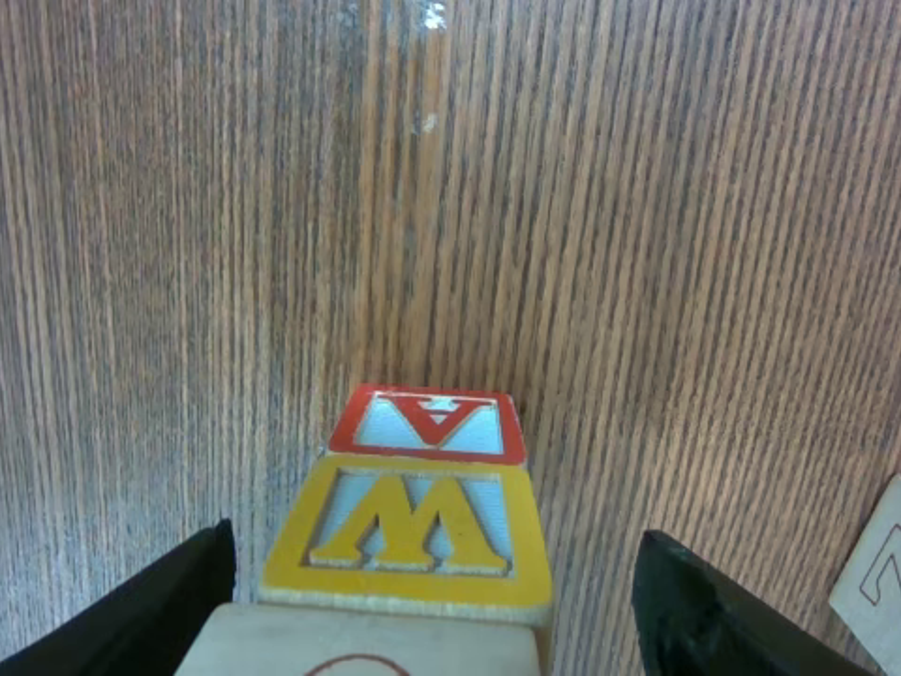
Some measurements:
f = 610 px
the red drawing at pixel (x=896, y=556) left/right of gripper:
right
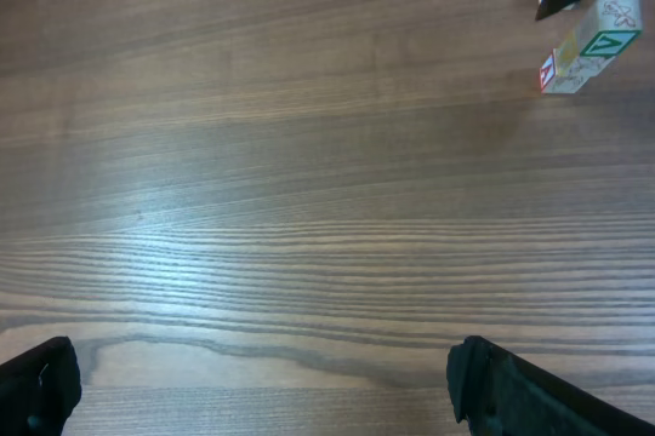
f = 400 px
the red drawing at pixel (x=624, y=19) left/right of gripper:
right
